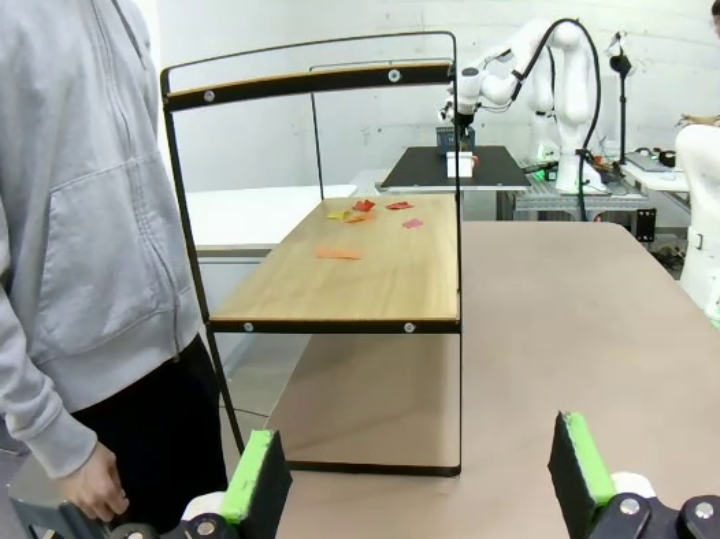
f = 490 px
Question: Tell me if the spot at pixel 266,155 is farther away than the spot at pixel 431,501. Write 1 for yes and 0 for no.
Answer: 1

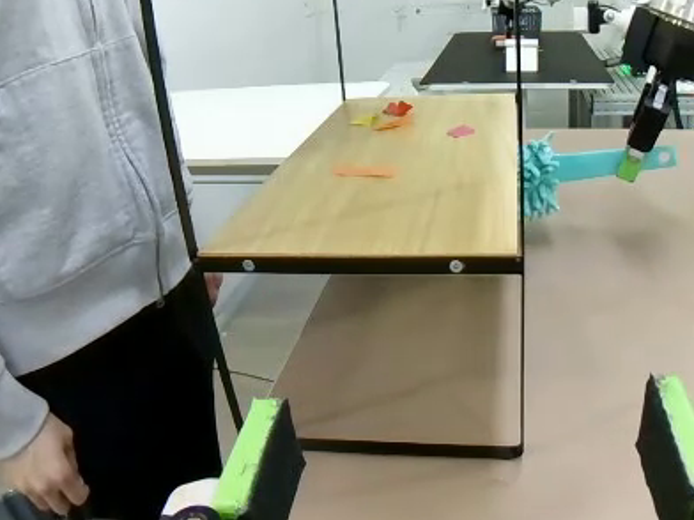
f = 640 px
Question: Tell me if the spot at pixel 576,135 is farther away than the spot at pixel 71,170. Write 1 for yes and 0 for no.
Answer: 1

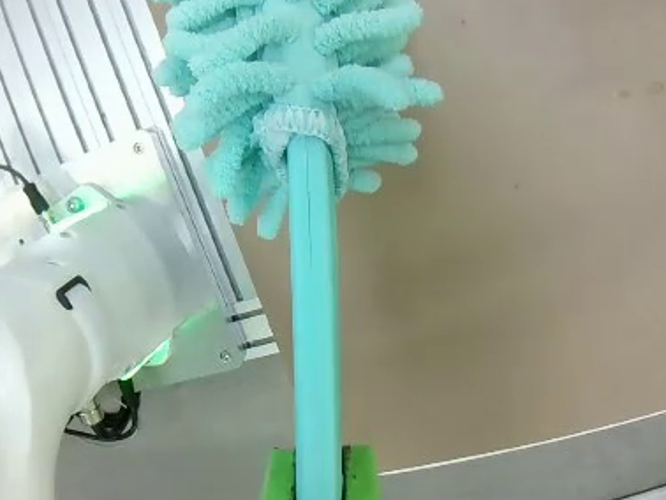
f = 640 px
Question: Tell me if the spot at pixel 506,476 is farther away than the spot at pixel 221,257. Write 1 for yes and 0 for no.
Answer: 1

